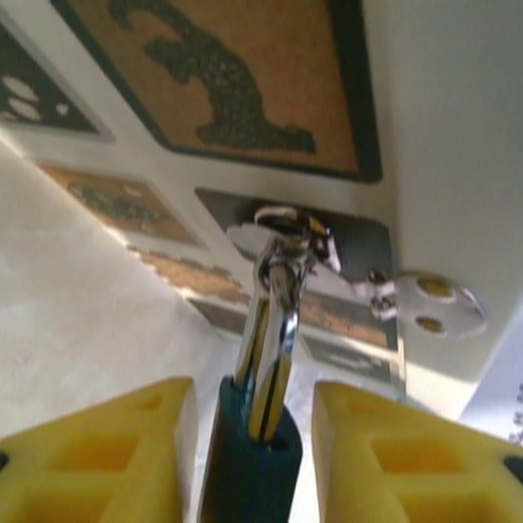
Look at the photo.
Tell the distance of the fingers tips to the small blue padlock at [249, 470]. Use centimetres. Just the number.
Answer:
1.8
